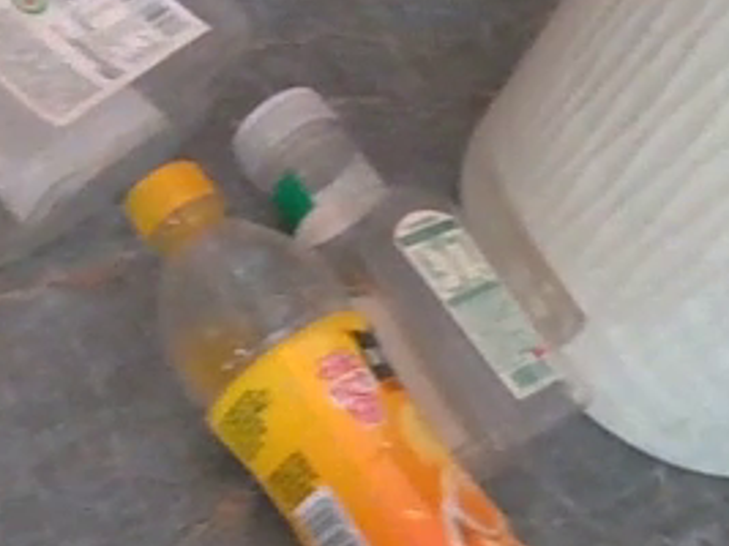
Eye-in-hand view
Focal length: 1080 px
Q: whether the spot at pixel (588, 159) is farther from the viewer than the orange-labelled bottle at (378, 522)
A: yep
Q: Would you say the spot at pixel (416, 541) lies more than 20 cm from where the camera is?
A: yep
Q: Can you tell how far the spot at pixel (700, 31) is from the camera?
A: about 37.0 cm
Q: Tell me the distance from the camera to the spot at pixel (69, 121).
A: about 35.3 cm
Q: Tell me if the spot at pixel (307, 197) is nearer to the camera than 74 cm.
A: yep
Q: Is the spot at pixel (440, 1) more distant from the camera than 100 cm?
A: nope
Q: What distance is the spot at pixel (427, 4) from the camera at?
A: about 57.3 cm
